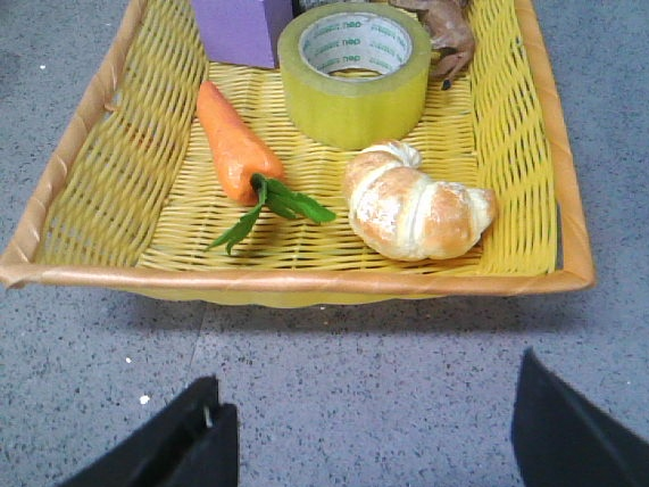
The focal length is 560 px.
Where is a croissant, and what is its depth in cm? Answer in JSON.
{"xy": [415, 209], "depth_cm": 31.3}
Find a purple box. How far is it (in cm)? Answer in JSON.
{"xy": [241, 25], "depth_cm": 43.3}
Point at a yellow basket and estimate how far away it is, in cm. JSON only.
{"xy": [297, 279], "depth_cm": 26.6}
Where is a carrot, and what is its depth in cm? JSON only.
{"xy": [233, 141], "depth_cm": 35.9}
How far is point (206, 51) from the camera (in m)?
0.461
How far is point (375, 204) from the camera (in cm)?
31.6
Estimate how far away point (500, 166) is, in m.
0.369
